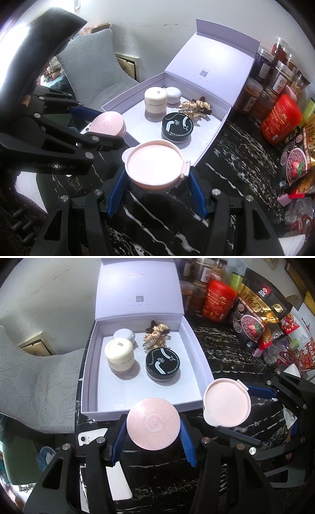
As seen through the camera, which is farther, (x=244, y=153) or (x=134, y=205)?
(x=244, y=153)

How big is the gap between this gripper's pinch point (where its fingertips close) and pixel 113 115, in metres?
0.092

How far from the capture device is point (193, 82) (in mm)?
296

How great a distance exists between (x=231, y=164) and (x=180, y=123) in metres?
0.154

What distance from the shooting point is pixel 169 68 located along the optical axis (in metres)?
0.327

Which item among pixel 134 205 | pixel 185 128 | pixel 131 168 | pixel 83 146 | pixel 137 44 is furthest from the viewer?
pixel 137 44

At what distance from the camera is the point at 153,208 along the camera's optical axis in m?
0.192

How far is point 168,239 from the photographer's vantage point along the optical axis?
15.7cm

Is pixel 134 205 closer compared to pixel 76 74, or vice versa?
pixel 134 205

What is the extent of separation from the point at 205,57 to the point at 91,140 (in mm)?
361

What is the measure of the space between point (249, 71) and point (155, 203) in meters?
0.404

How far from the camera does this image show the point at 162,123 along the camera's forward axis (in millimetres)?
250

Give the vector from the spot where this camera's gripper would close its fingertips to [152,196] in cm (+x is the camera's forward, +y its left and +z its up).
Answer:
(7.5, 0.9, -7.3)

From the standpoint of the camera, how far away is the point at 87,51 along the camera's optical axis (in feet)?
1.832

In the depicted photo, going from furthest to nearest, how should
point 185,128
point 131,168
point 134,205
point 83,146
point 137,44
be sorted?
point 137,44, point 185,128, point 134,205, point 131,168, point 83,146

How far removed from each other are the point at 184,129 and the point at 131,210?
19.0 cm

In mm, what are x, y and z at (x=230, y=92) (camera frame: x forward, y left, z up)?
(255, -190, 114)

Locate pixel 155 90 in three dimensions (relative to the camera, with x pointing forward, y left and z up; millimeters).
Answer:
(267, 3, 106)

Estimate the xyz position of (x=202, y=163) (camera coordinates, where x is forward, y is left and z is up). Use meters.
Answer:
(0.240, -0.098, -0.058)

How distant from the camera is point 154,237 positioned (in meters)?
0.160

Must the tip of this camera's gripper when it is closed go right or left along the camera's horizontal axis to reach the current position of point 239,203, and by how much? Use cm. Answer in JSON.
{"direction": "right", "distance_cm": 5.6}

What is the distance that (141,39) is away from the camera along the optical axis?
1.999ft

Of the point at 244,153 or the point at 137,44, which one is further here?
the point at 137,44

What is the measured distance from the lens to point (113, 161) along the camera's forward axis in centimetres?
24.0

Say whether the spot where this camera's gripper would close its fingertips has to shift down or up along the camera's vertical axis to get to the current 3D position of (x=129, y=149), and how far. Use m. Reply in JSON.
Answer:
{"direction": "up", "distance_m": 0.022}

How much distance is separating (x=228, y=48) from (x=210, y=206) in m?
0.417

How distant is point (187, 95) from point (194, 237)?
35.5cm
